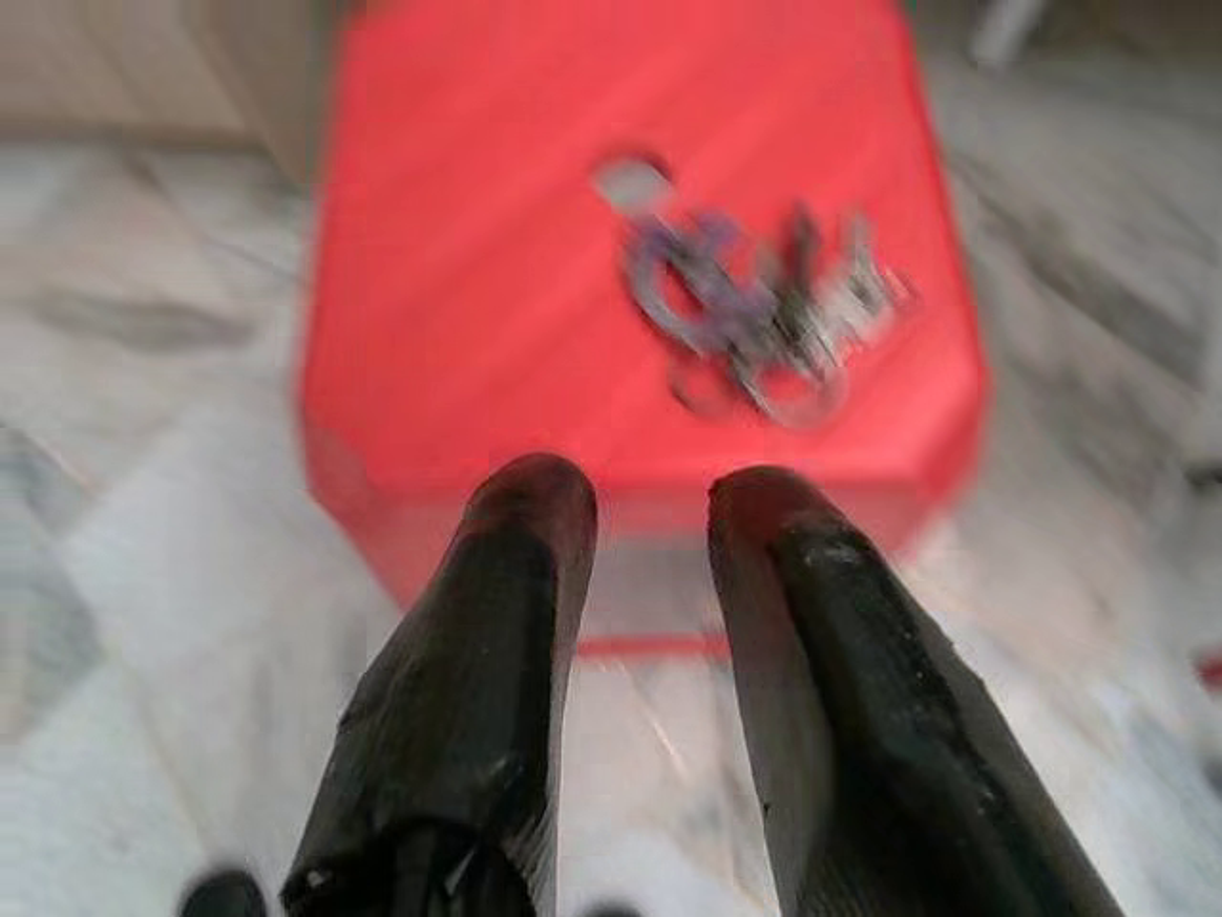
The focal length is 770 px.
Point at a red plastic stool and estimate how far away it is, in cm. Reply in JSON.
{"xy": [499, 268], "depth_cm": 29.6}
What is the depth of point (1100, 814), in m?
0.624
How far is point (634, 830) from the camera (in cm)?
62.8
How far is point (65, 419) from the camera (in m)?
0.798
